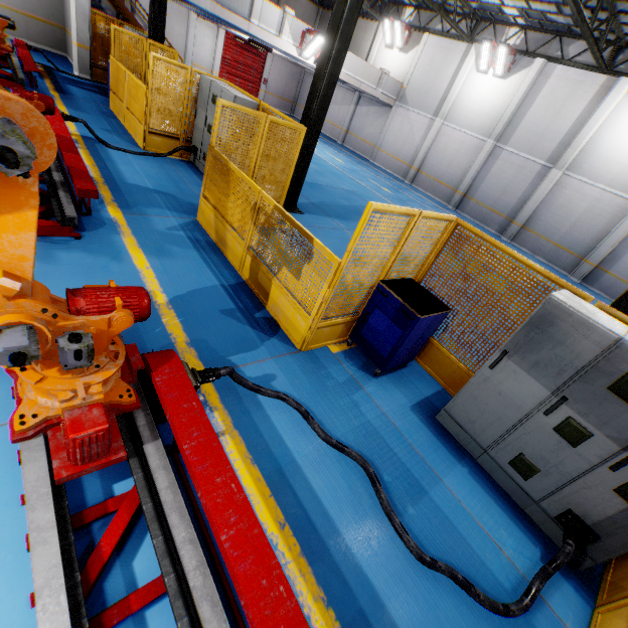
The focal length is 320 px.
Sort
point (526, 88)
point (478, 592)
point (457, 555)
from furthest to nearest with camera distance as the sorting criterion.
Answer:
point (526, 88) → point (457, 555) → point (478, 592)

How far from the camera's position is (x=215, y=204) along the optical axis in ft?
20.0

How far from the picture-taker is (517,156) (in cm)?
1783

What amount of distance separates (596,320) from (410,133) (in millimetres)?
23305

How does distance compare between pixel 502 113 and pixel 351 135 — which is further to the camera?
pixel 351 135

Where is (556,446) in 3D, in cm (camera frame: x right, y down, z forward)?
(262, 144, 347)

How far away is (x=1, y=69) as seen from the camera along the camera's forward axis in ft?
31.2

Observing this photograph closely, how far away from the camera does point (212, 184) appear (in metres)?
6.10

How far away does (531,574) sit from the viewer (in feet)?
10.6

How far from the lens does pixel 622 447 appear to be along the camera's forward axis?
307cm

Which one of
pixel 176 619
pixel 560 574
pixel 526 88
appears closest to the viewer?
pixel 176 619

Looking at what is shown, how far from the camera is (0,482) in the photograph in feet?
7.65

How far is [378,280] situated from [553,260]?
17.4 meters

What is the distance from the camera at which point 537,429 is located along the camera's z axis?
3.58 m

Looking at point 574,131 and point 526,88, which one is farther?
point 526,88

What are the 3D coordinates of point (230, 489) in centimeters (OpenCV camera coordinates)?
(-59, 124, 227)

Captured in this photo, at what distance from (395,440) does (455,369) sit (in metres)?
1.75

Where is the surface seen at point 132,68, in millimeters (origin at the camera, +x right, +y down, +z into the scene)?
(-6030, -8122, 10771)

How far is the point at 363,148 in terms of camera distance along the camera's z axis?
2568 cm

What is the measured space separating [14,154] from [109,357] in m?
1.86

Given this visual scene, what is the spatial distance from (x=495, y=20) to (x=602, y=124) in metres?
8.49

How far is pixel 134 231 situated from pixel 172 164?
431 centimetres
